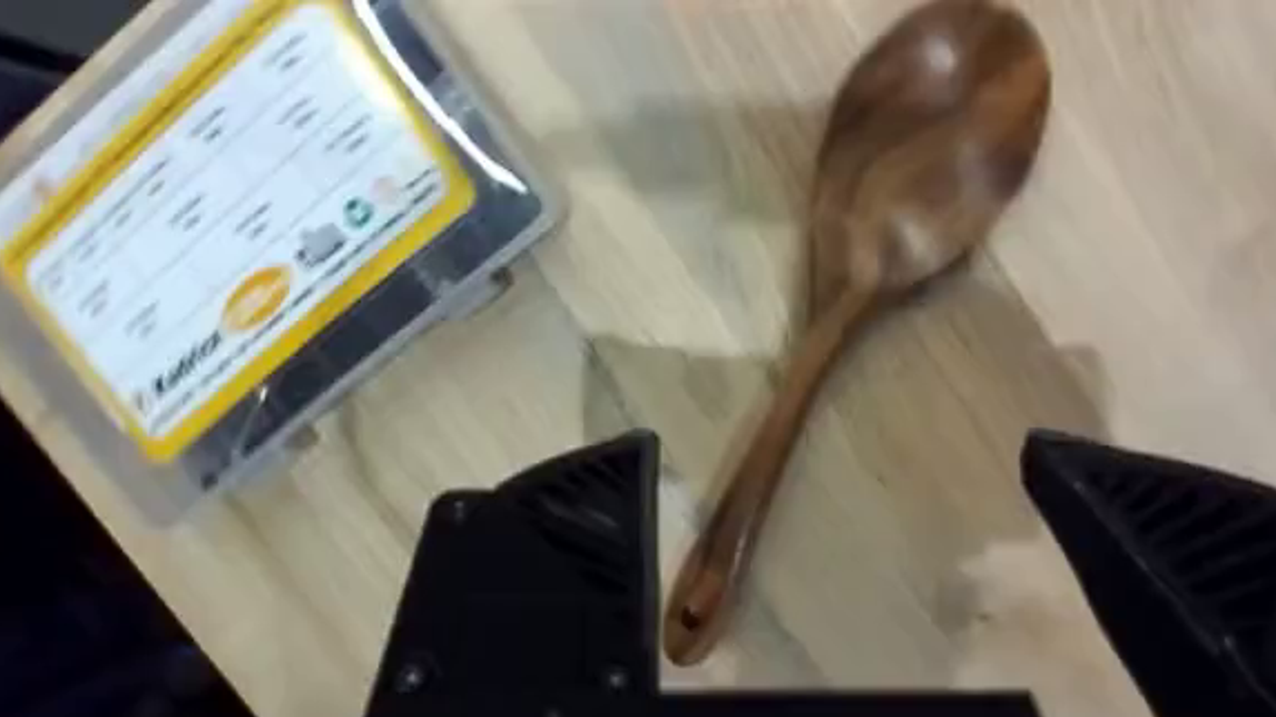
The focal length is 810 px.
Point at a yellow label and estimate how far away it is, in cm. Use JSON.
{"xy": [221, 223], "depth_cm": 28.3}
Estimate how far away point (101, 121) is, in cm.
28.6
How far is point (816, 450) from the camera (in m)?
0.30
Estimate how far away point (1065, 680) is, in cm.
30.3
